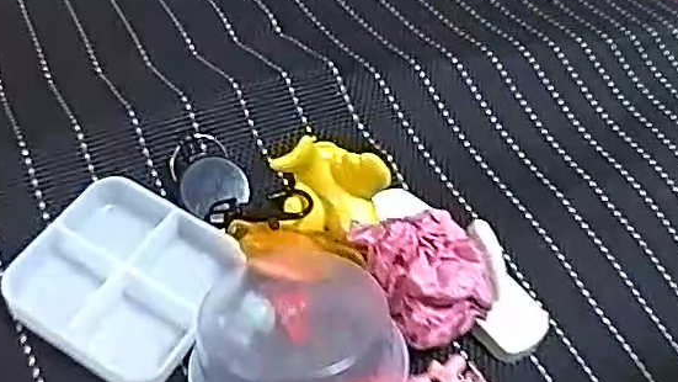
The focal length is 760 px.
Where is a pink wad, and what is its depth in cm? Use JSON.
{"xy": [428, 265], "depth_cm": 20.8}
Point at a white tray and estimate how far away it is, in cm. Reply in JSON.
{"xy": [115, 281], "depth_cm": 21.5}
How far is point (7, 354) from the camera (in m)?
0.207
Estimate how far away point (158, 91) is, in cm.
28.0
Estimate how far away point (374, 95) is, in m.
0.295
